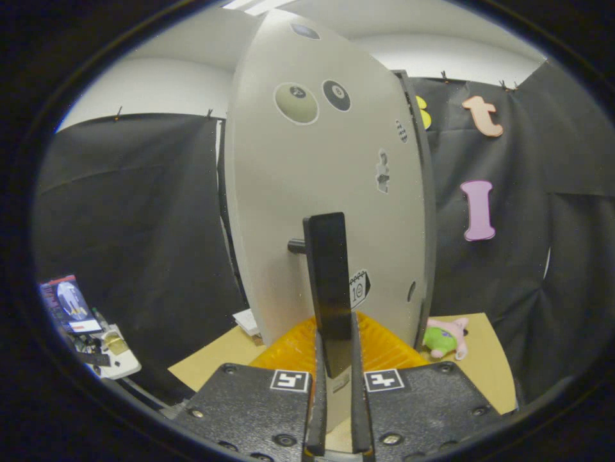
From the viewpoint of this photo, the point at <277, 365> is 0.085 m away.
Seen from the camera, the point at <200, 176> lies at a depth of 1.148 m.
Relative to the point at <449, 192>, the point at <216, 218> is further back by 0.465 m.
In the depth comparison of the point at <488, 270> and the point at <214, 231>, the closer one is the point at <488, 270>.
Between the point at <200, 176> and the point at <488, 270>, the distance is 1.681 m.
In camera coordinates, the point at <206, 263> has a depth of 1.146 m.
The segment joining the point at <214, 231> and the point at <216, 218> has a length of 0.090 m.
